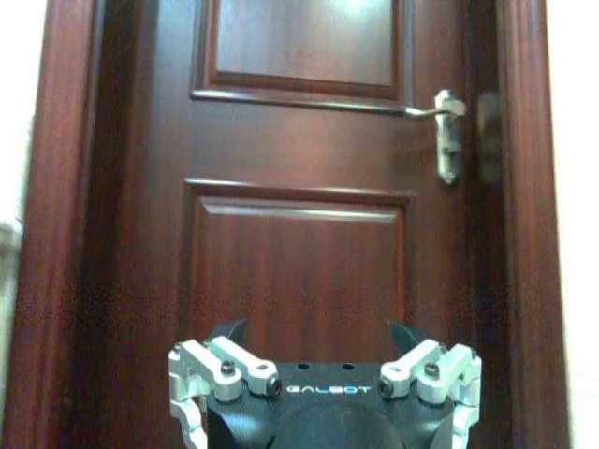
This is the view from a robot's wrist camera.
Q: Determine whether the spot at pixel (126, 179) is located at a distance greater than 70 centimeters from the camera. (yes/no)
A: No.
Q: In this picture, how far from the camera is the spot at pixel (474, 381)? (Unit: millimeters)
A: 152 millimeters.
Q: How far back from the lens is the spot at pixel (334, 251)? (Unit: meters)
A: 0.585 meters.
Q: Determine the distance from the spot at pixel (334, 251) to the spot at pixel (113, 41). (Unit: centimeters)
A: 47.3 centimeters.
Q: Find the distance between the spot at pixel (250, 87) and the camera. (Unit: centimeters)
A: 59.6 centimeters.
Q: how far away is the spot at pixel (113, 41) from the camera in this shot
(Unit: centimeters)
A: 51.8 centimeters.
